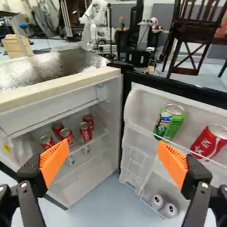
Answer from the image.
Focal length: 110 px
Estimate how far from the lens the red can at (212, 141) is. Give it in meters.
~0.268 m.

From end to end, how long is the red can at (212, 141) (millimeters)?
~90 mm.

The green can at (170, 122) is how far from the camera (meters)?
~0.304 m.

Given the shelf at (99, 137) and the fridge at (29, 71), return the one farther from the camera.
The shelf.

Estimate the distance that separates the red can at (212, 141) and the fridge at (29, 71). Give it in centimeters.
~55.6 cm.

